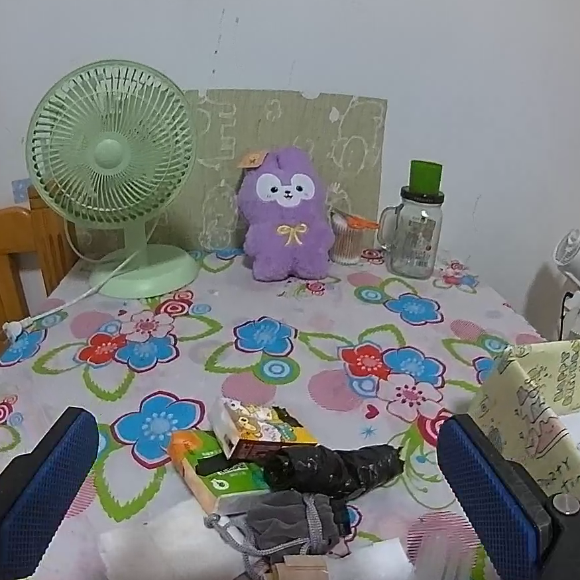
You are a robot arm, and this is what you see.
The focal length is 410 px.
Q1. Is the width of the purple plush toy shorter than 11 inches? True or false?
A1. True

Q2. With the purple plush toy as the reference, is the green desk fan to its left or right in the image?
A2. Left

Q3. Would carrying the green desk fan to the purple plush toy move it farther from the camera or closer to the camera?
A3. Farther

